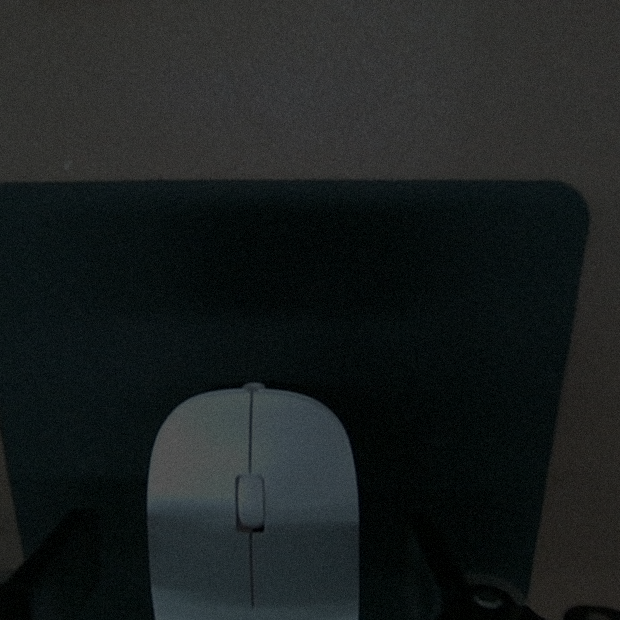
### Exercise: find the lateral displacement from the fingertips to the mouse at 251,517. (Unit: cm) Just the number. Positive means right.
0.2

